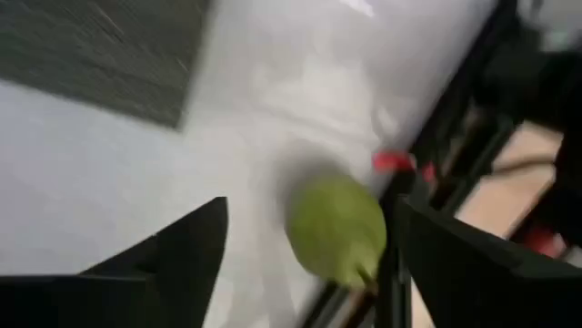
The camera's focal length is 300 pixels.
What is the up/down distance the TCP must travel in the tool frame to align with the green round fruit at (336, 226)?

5.3 cm down

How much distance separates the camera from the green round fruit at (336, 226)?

19.6 cm

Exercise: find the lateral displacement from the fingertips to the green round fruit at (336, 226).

2.0 cm to the right

